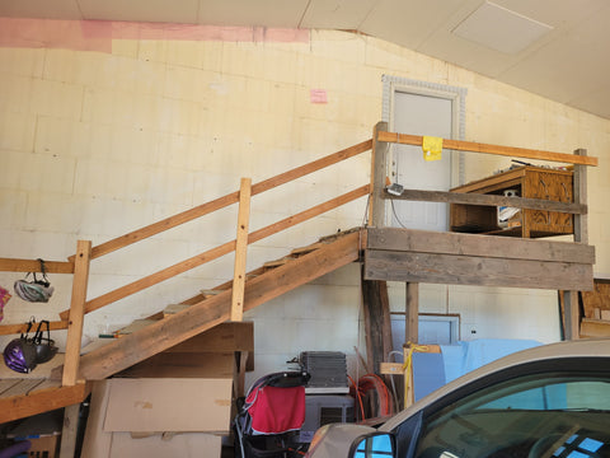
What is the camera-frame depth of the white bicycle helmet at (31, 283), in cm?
271.9
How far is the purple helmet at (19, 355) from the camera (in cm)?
279.9
